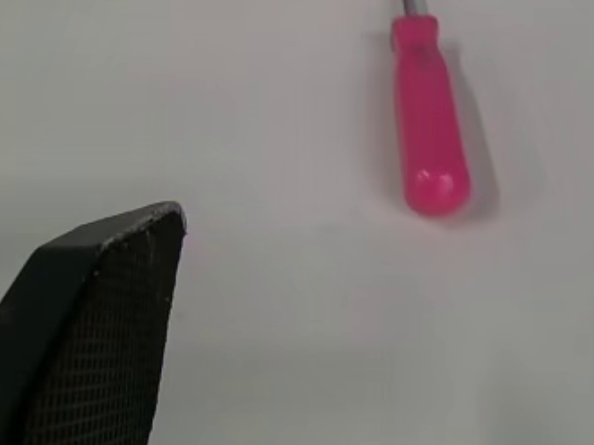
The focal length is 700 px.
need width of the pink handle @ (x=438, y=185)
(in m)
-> 0.018 metres
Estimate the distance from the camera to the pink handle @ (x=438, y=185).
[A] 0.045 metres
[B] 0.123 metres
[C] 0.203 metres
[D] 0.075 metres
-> C
